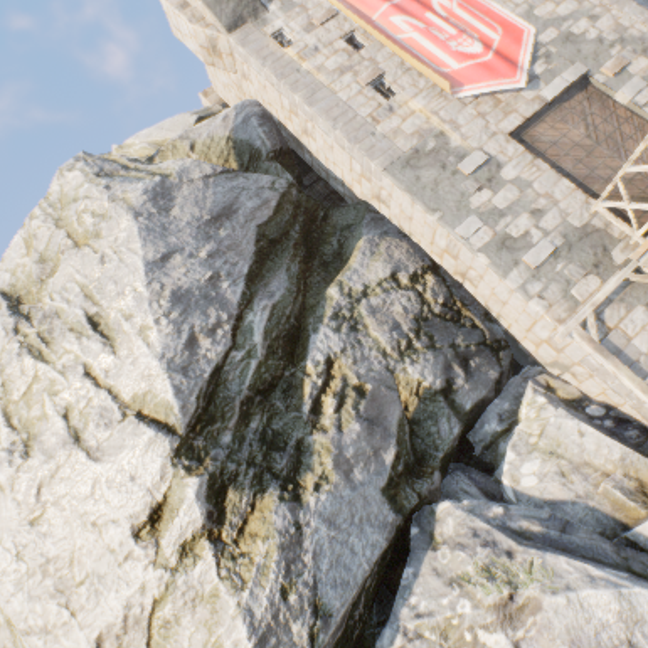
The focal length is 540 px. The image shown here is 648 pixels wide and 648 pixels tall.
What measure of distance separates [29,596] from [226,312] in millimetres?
6385

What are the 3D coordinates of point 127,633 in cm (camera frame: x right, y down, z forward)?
(-340, 519, 1017)

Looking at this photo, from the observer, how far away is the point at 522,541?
9584 mm

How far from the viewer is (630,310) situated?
36.7ft

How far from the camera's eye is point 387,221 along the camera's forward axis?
46.9 ft

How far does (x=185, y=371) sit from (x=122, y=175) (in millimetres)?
6888

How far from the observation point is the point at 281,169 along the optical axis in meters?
14.7

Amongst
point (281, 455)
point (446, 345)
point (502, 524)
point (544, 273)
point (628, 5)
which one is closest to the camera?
point (502, 524)

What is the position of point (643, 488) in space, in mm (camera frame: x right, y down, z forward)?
(5670, 2819, 10143)

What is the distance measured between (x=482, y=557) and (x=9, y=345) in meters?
11.5

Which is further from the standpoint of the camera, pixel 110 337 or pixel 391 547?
pixel 110 337

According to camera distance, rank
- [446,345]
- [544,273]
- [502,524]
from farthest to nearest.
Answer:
1. [446,345]
2. [544,273]
3. [502,524]

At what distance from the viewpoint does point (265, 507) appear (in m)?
10.1

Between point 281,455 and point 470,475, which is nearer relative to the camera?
point 281,455

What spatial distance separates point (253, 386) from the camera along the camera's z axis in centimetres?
1122

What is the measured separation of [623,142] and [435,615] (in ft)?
36.5

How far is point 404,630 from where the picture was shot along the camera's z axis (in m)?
9.45

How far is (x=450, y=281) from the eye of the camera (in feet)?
44.1

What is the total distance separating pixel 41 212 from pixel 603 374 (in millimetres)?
15088

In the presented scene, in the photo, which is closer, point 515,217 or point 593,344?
point 593,344

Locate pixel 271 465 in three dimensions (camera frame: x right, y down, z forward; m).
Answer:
(-0.99, 2.55, 10.64)

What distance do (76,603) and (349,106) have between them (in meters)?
12.1

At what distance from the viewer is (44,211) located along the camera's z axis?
15.3 metres
